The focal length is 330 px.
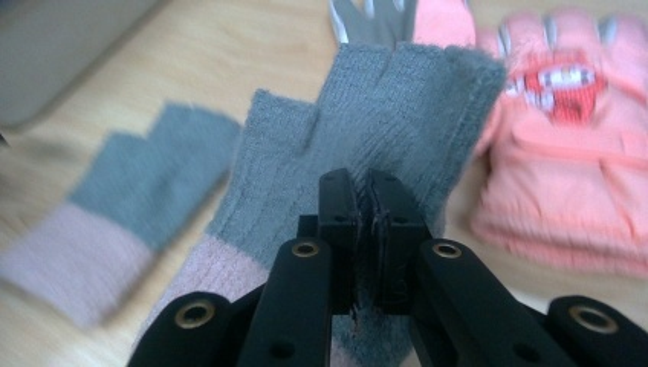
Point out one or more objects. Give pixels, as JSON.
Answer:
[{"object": "pink cuff", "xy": [236, 271]}]

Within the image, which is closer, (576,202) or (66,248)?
(576,202)

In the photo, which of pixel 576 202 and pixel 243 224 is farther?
pixel 576 202

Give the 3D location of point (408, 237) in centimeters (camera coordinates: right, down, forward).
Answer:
(1.9, 1.2, 7.2)

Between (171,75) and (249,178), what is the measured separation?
0.222 metres

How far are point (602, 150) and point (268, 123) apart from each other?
164 mm

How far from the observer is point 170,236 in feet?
0.667

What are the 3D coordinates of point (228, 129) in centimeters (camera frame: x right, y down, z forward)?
(-6.9, -3.9, 24.3)

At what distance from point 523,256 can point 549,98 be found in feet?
0.305

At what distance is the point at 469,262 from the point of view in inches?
2.51

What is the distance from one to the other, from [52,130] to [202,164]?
14.9 cm

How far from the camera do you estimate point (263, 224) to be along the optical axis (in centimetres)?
11.3

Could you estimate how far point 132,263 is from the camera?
0.625 feet

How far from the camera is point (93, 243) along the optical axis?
19.8 centimetres

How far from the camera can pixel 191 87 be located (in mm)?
282

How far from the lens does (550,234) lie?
0.151 m

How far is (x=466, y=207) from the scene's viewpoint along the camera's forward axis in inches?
8.03

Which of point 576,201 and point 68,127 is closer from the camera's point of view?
point 576,201
